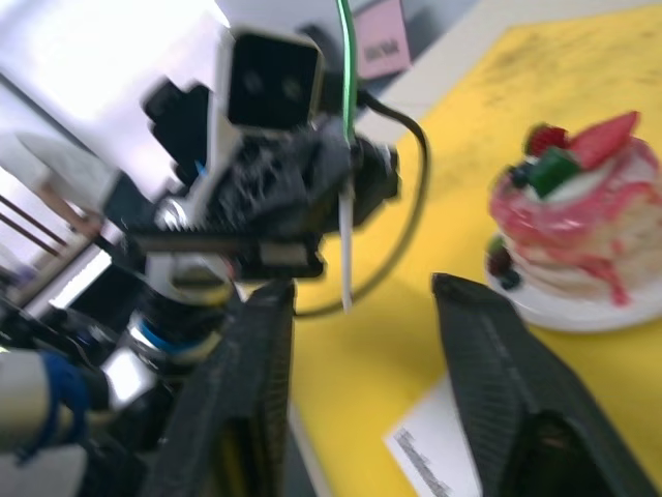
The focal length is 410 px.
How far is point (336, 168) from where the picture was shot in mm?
120

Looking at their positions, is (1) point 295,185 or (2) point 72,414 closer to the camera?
(1) point 295,185

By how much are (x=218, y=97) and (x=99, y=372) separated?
0.242 metres

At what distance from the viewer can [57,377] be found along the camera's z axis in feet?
0.895

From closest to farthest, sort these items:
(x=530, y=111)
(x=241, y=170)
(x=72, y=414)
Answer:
(x=241, y=170), (x=72, y=414), (x=530, y=111)

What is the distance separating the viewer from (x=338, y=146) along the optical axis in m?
0.123

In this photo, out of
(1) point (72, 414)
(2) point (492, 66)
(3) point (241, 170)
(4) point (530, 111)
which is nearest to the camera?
(3) point (241, 170)

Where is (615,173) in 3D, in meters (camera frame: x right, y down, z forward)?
(0.139, -0.035, 0.194)

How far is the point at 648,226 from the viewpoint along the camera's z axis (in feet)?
0.637

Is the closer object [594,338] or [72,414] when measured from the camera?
[594,338]

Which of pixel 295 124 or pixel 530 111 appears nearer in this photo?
pixel 295 124

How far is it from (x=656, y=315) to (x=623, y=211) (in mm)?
58

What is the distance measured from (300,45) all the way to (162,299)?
7.63 inches

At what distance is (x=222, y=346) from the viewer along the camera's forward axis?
0.069 metres

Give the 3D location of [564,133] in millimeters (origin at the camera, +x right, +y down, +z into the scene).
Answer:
(127, -61, 216)

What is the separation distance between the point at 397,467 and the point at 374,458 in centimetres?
1.9

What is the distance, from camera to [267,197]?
0.474 feet

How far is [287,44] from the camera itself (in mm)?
169

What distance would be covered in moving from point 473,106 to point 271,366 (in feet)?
1.598

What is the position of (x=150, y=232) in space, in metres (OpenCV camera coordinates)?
(-0.059, -0.004, 0.130)

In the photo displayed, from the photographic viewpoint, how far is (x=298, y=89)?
6.98 inches

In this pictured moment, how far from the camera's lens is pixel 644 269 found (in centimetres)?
20.7

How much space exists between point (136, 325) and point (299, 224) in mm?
223
